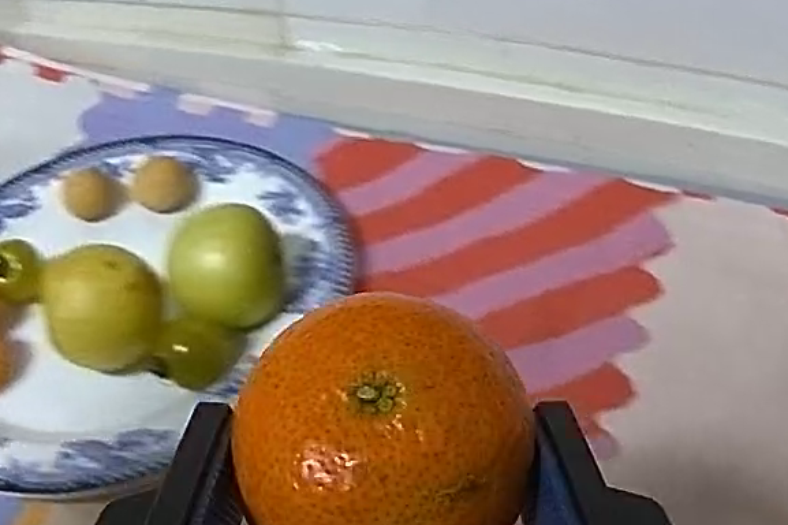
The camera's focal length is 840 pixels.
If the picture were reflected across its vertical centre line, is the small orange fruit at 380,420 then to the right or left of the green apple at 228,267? Left
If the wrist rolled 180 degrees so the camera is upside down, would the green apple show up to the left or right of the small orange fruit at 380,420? Right
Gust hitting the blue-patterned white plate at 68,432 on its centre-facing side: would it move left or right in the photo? Left
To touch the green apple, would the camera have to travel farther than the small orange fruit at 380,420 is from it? Yes
